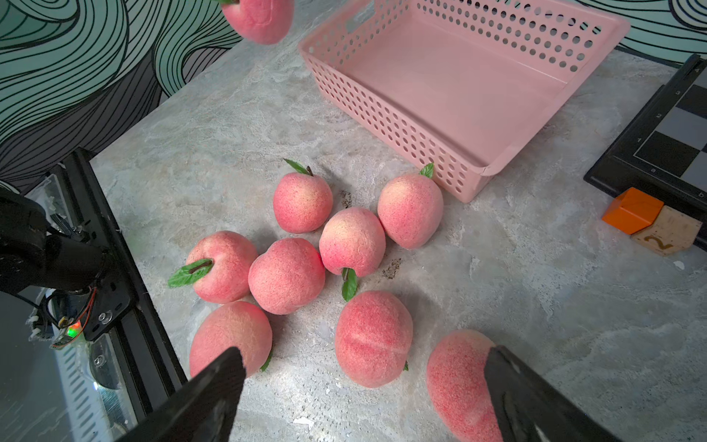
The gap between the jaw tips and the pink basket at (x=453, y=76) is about 42.1 centimetres.
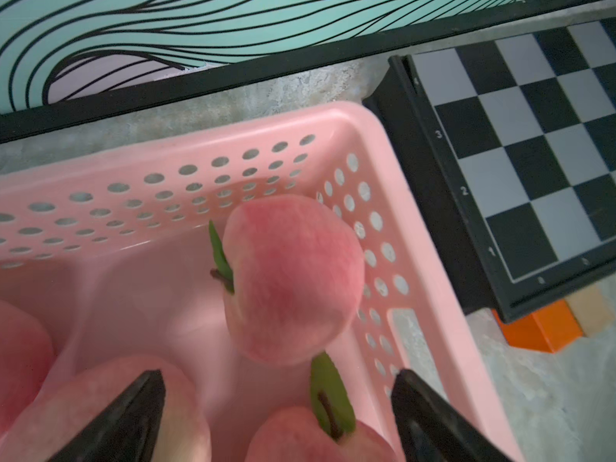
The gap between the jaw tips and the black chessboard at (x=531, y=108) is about 25.3 centimetres.
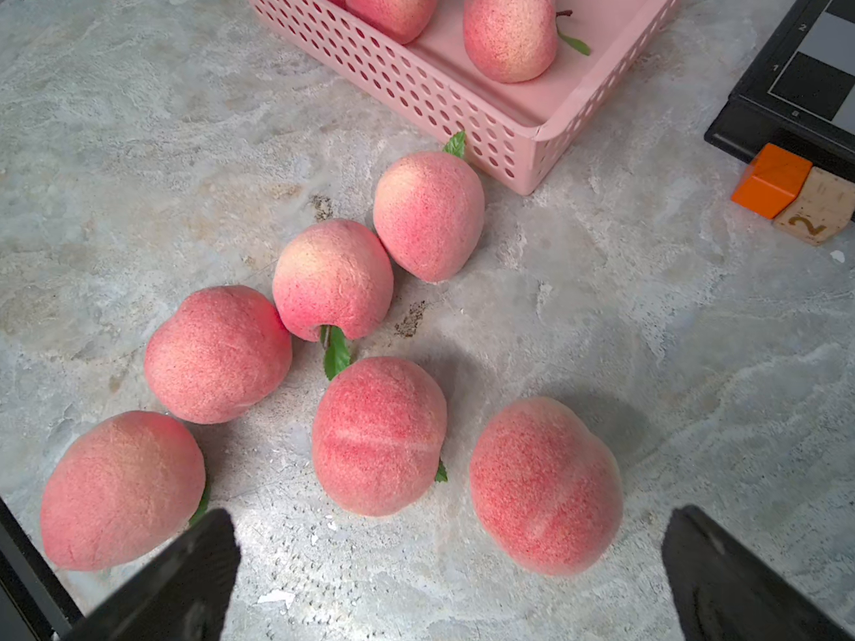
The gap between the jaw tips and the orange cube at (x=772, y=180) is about 30.3 centimetres.
